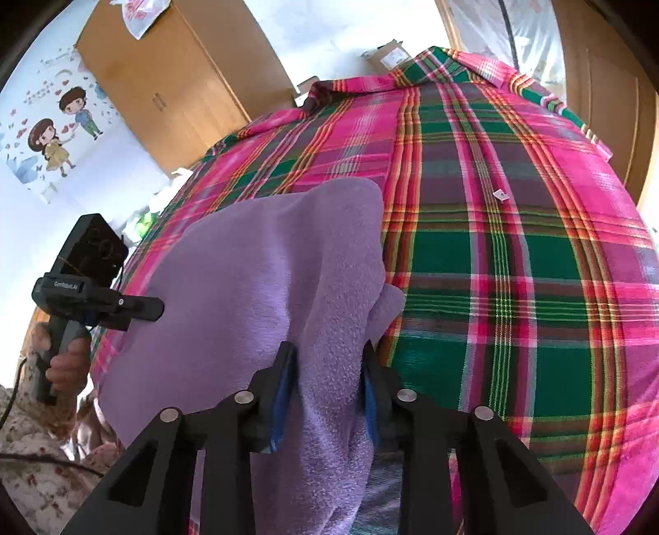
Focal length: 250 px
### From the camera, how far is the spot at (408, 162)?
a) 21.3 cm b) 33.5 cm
a

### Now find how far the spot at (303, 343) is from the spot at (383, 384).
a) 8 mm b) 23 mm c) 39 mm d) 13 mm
c

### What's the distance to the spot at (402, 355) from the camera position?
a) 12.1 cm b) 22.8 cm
a

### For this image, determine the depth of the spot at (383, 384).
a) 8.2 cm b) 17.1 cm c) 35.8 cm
a

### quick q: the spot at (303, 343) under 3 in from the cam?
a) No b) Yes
a

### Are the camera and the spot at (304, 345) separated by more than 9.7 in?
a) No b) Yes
a

